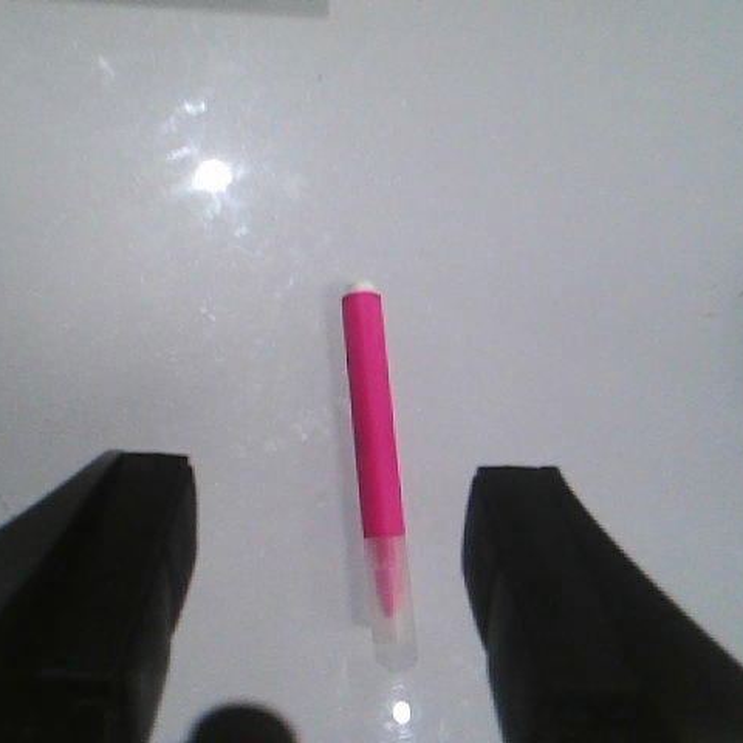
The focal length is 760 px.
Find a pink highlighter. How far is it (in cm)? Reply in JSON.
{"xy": [392, 618], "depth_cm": 27.3}
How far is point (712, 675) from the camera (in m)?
0.071
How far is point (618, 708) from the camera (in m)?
0.071
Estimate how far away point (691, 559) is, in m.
0.282
